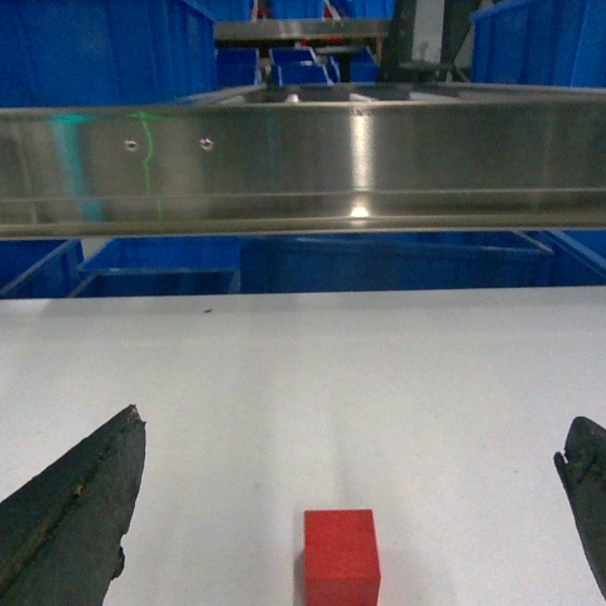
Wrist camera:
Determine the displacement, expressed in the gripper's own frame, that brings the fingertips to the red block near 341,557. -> right by 0.5 cm, down by 14.3 cm, forward by 6.8 cm
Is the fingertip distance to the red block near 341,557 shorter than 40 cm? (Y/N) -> Y
